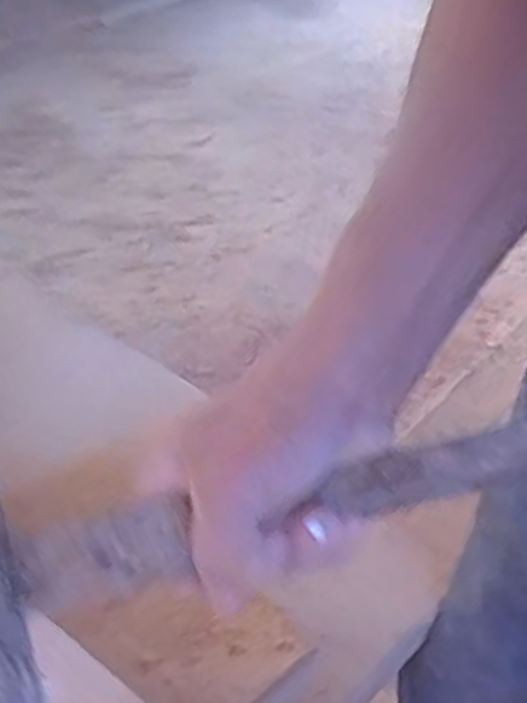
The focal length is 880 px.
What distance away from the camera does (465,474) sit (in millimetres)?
376

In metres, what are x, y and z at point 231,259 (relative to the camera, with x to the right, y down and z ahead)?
(-0.080, -0.207, 2.178)

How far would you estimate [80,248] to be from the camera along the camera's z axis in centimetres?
204.8

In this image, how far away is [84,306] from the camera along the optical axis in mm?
1919

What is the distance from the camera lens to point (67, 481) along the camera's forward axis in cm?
74.1

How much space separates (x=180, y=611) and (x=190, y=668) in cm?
4.0

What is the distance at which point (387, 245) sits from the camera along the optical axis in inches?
14.95

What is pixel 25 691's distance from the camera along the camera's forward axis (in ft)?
1.128

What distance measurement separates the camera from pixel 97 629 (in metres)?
0.516

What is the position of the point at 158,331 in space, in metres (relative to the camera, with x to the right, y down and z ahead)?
(-0.228, -0.035, 1.933)

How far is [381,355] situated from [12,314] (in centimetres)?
57.4

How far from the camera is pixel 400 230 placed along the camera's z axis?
382 millimetres

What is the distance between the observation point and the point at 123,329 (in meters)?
1.916

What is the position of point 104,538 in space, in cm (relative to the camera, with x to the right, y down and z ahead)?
(-6.9, 8.1, 37.0)
